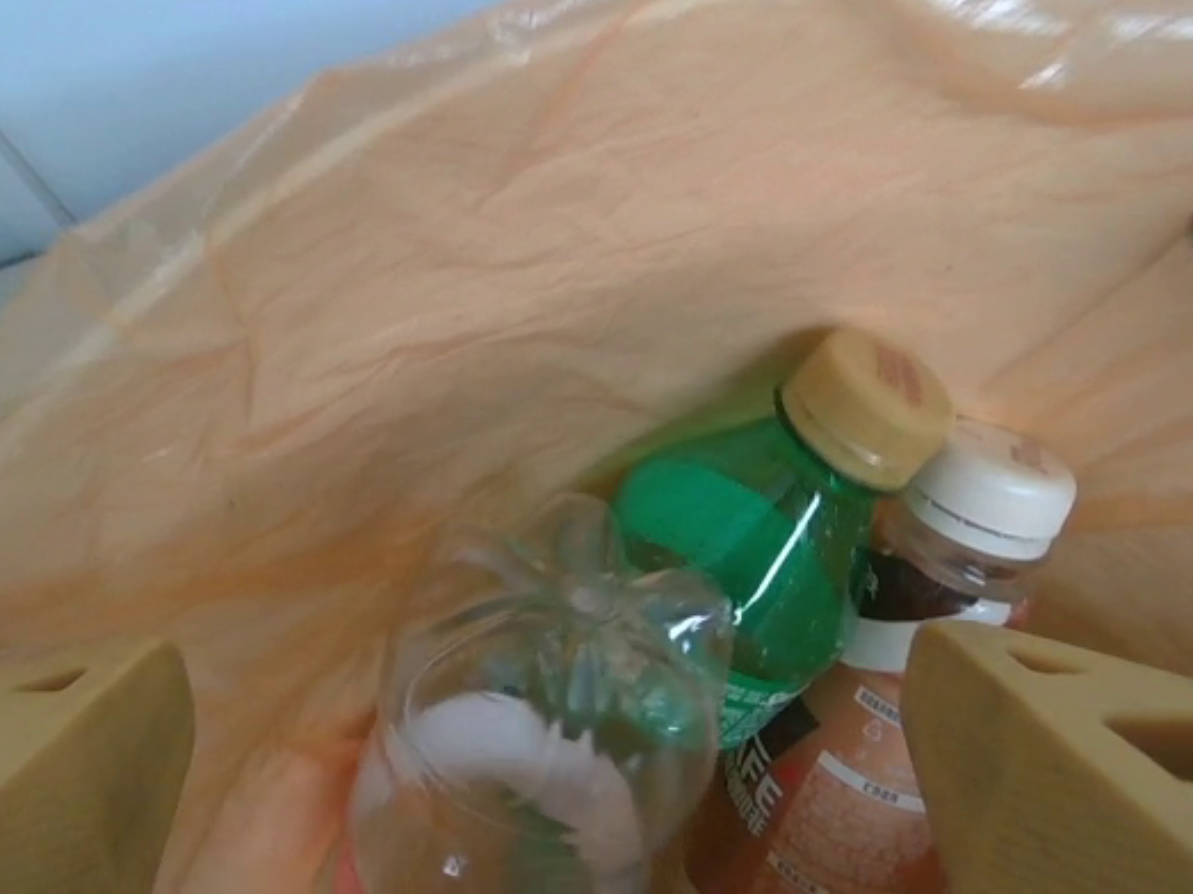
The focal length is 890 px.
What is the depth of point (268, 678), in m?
0.151
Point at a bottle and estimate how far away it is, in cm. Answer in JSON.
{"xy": [760, 505], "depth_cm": 17.8}
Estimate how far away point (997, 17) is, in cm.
11.6
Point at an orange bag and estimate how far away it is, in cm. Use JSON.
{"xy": [532, 233], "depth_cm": 13.5}
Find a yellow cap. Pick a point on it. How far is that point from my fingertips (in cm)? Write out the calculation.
Where the fingertips would meet: at (539, 665), depth ≈ 9.4 cm
Yellow cap: at (867, 404), depth ≈ 17.0 cm
Forward = object depth - fingertip depth = 17.0 - 9.4 = 7.6 cm
Right of the fingertips ≈ 6.4 cm
Down from the fingertips ≈ -2.2 cm
Distance = √(forward² + right² + down²) = √(7.6² + 6.4² + (-2.2)²) = 10.2 cm
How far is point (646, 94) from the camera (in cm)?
12.1
